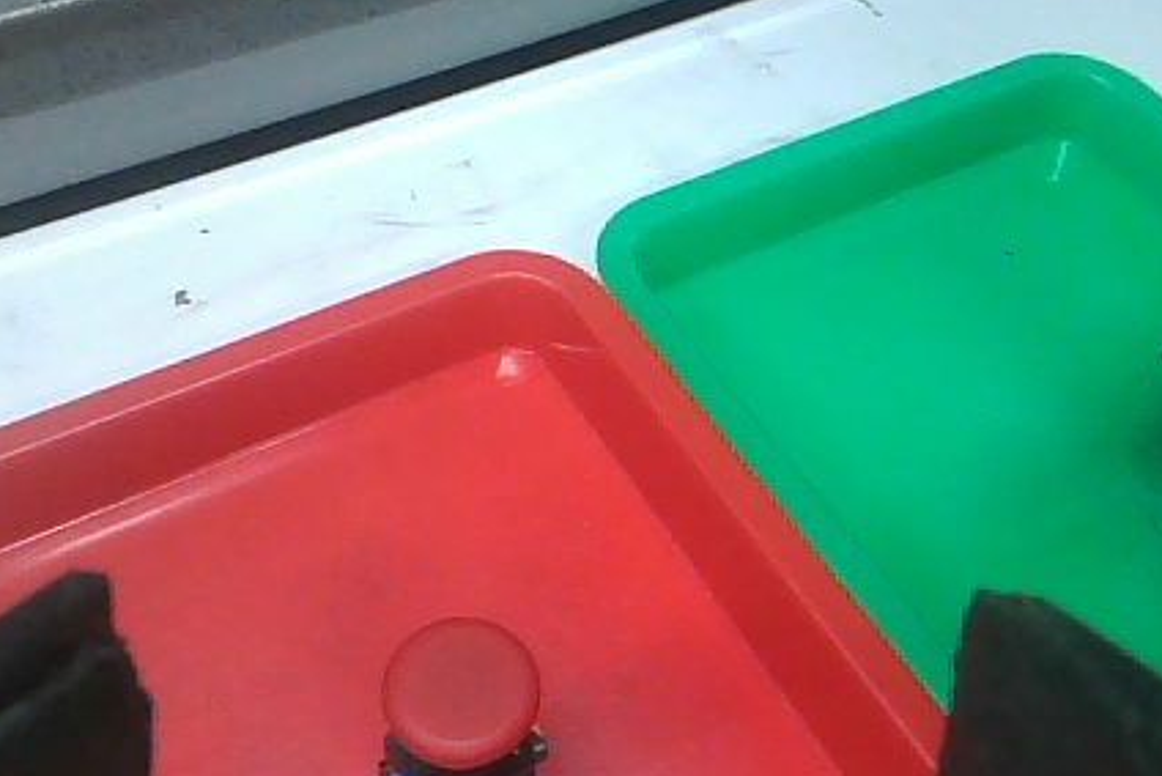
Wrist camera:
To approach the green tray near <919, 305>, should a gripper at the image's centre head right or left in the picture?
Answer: Right.
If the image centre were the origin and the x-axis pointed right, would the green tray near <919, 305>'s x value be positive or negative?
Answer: Positive.
